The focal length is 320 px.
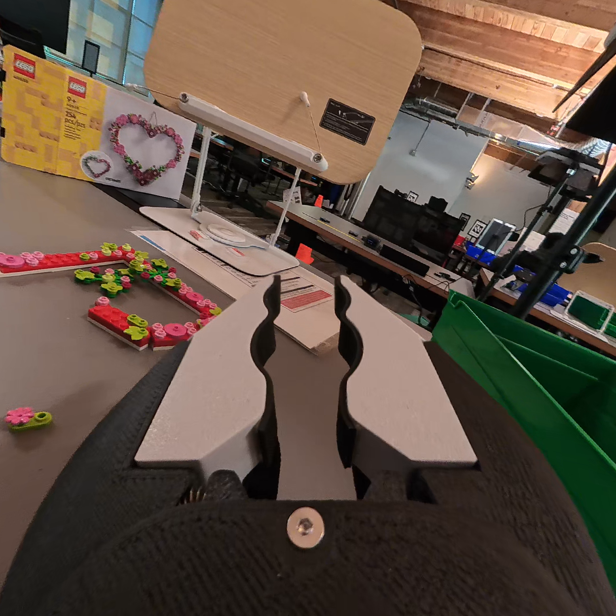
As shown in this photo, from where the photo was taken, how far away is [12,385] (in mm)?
170

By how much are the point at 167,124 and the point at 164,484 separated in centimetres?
61.3

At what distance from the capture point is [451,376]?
0.271 feet

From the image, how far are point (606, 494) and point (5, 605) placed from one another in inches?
7.46

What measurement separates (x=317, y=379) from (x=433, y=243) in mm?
3204

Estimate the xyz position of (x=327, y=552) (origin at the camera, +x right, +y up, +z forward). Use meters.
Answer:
(0.003, -0.036, 0.048)

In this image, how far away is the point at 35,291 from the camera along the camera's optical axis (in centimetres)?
23.8

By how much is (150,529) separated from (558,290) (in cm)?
205.9

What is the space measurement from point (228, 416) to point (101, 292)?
0.831 feet

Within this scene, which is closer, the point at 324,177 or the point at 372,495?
the point at 372,495

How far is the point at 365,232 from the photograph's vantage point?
2.087 m

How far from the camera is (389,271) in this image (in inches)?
66.37

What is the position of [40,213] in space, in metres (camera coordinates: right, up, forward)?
(-0.292, 0.103, 0.349)

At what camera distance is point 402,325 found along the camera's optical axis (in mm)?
102

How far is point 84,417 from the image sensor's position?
0.558 feet

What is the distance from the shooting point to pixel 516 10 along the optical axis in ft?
10.661

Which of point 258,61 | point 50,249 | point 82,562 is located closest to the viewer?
point 82,562

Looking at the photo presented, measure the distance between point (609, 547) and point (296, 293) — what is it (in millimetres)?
353

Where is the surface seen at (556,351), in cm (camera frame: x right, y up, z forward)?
(26.7, -4.6, 34.1)

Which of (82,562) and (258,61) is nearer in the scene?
(82,562)

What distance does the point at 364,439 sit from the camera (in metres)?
0.070

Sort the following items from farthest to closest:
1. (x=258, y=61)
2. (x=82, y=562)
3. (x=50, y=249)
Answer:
(x=258, y=61) > (x=50, y=249) > (x=82, y=562)
